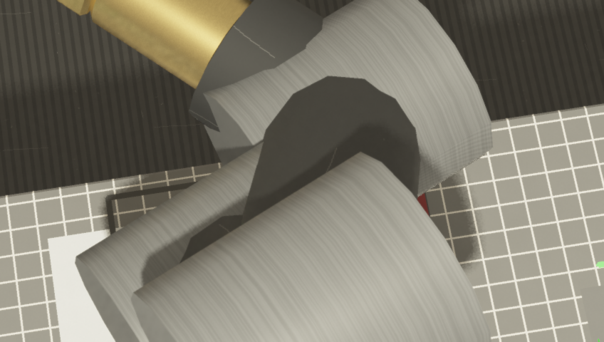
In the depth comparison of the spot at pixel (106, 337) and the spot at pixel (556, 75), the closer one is the spot at pixel (106, 337).
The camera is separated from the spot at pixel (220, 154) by 111 cm.
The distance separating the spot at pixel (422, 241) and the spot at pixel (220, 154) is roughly 29 cm.
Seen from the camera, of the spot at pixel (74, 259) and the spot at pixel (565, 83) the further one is the spot at pixel (565, 83).
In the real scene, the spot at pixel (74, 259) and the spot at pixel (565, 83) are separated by 116 cm, point to point.
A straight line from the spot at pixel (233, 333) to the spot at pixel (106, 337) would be 37 cm long.
